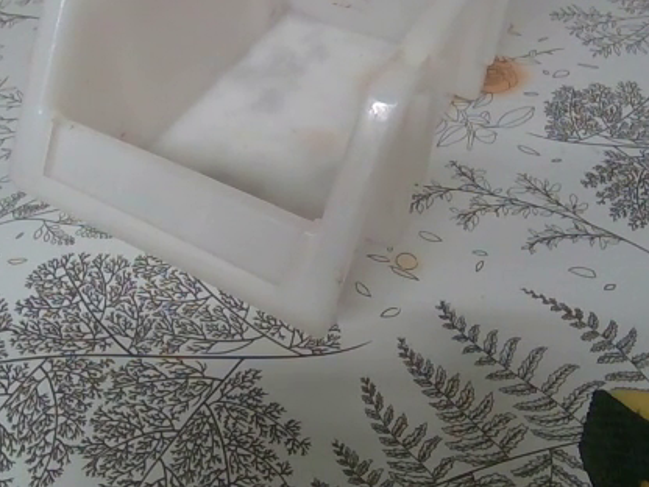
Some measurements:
> Is the distance from the camera to the spot at pixel (205, 444) greater than the distance to the spot at pixel (331, 105)?
no
> Which of the spot at pixel (228, 100) and the spot at pixel (337, 450) is at the greater distance from the camera? Answer in a sentence.
Comparing the spot at pixel (337, 450) and the spot at pixel (228, 100), the more distant object is the spot at pixel (228, 100).
> Estimate the camera's range to the spot at pixel (521, 25). Answer in a sentence.
In camera coordinates, the spot at pixel (521, 25) has a depth of 30.6 centimetres.
> Depth to the spot at pixel (292, 102), please. Answer in a sentence.
In this image, the depth of the spot at pixel (292, 102) is roughly 26.6 centimetres.
> What's the range from the camera to the spot at pixel (553, 470)? Answer in a sentence.
Relative to the camera, the spot at pixel (553, 470) sits at a depth of 17.3 centimetres.
